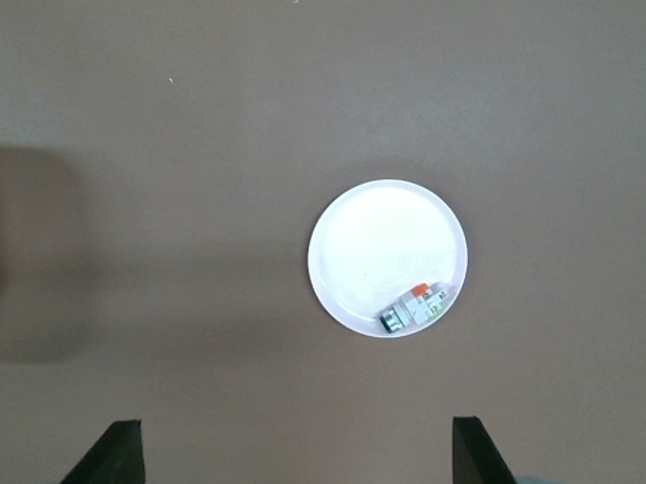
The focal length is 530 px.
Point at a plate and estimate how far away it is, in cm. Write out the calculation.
Position in the image: (388, 238)
Edge pixels: (308, 258), (467, 258)
Span in pixels = 467 - 308 = 159 px
Physical span ~ 18.5 cm
Depth = focal length * physical span / span in pixels = 530 * 18.5 / 159 = 61.7 cm
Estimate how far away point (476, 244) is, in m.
0.62
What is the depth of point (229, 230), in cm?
62.0
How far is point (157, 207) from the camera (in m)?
0.62
